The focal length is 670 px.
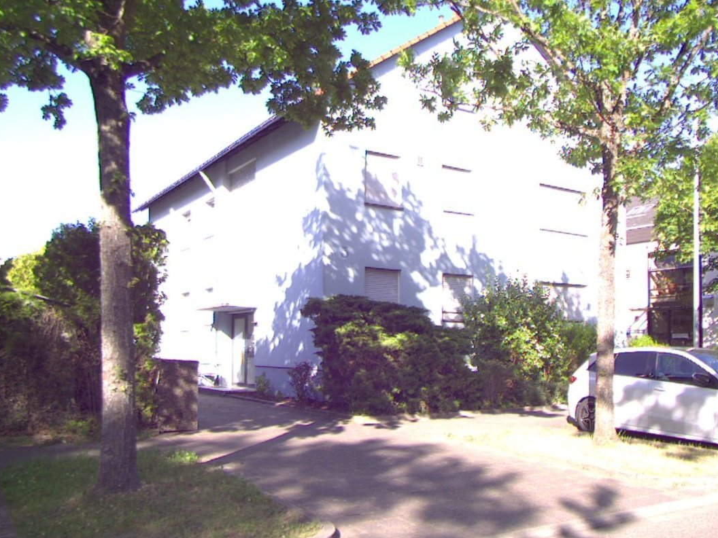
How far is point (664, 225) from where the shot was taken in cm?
2101

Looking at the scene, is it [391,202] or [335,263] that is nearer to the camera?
[335,263]

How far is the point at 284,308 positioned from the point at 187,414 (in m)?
6.46

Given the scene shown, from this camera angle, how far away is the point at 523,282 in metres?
17.0

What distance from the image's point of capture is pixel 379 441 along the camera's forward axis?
31.9 ft

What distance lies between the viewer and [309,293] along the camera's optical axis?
15.9 meters

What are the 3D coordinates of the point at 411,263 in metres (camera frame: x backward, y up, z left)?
(-17.03, 0.14, -1.31)

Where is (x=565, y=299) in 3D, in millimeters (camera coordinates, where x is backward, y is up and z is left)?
(-20299, -890, -6173)

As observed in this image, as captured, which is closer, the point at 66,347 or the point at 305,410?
the point at 66,347

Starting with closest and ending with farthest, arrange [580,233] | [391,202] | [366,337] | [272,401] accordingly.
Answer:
[366,337]
[272,401]
[391,202]
[580,233]

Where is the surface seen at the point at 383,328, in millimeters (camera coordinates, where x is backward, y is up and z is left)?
(-13418, -1154, -479)

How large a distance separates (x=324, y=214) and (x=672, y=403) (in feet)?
27.3

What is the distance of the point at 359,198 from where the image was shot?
1626 centimetres

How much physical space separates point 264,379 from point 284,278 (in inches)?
103

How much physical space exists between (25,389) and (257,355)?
29.3ft

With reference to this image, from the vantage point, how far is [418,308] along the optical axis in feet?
47.2

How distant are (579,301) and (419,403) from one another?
931 centimetres

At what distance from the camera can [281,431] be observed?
34.7 feet

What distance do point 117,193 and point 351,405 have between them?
7666mm

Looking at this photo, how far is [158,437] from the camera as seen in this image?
31.7 ft

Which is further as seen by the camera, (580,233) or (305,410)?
(580,233)

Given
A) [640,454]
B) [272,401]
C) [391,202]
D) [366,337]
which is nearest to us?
[640,454]

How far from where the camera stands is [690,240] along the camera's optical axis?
18399 mm
